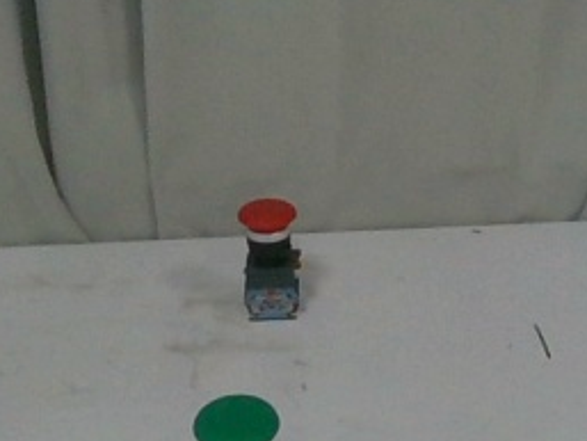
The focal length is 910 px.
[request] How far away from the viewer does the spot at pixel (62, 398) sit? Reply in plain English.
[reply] That's 538 mm.
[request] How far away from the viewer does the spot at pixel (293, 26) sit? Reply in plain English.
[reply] That's 616 mm.
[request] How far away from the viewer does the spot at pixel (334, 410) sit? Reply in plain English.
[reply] That's 519 mm.
